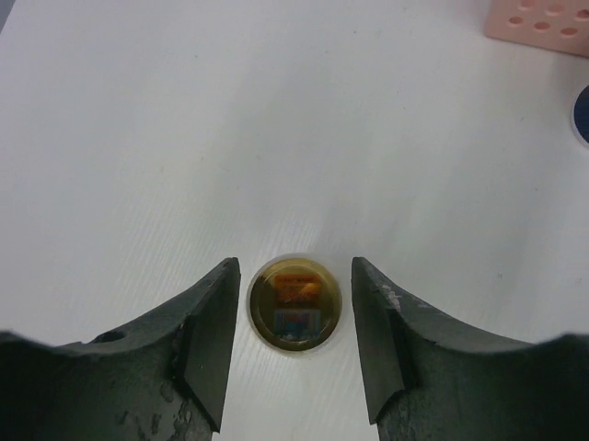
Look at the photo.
(1) What distance along the pointing axis separates the jaws from the pink basket at <555, 25>, in centimetres? Reply in plain English.
Solution: Around 13.4 cm to go.
(2) Looking at the gripper, is the pink basket at <555, 25> off to its left or its right? Reply in plain English.
Solution: Pretty sure it's right.
